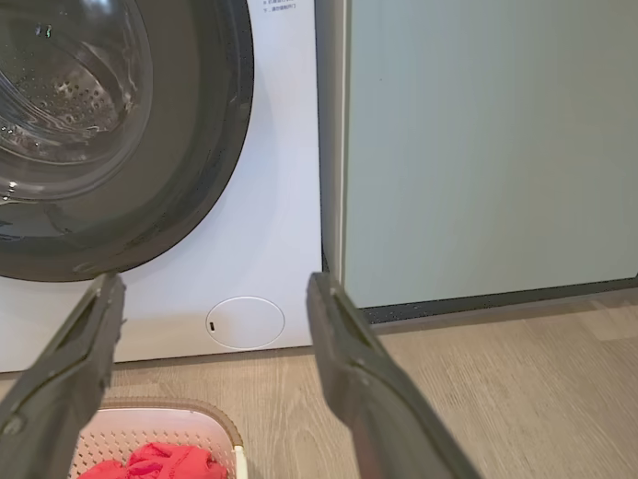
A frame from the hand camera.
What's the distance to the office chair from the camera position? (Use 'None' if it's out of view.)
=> None
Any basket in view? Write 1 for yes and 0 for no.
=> 1
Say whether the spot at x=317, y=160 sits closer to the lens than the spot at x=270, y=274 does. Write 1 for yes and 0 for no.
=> 1
